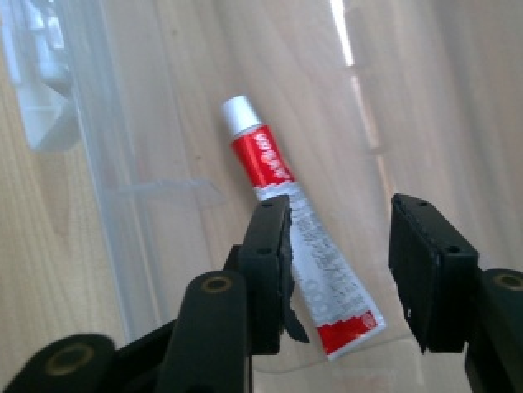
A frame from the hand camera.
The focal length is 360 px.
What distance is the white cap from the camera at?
17.2 centimetres.

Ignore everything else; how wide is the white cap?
1.4 centimetres.

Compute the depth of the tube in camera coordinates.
17.4 centimetres.

